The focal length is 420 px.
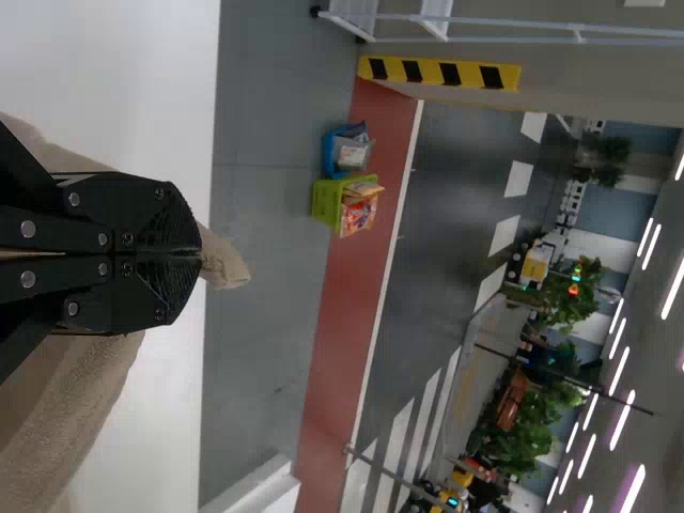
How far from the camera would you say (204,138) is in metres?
0.514

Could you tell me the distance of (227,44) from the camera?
1445 mm

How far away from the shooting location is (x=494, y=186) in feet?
17.855

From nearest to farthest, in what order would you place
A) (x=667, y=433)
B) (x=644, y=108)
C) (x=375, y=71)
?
(x=644, y=108), (x=375, y=71), (x=667, y=433)

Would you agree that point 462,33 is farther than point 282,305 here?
No

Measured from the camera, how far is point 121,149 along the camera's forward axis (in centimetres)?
43.2

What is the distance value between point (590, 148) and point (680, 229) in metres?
4.732

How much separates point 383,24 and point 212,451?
221.4 centimetres

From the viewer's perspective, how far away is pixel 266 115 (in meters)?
1.700

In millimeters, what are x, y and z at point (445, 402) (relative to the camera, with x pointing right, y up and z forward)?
(1639, -2370, 6602)

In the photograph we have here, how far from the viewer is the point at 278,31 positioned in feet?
5.329

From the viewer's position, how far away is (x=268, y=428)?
2.383m

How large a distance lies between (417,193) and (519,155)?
377.2 cm

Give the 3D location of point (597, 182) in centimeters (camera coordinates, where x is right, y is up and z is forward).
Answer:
(755.3, 206.7, 1224.7)

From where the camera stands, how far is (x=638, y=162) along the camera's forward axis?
11.606 m

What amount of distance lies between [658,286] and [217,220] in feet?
31.706

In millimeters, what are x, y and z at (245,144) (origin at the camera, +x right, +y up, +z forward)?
(-377, 423, 1647)

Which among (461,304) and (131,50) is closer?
(131,50)

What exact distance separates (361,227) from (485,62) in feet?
3.025

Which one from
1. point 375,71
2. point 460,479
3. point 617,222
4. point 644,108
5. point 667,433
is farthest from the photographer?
point 617,222

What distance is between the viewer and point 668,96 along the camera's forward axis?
59.41 inches

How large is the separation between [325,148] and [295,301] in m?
0.822

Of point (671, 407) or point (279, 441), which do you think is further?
point (671, 407)
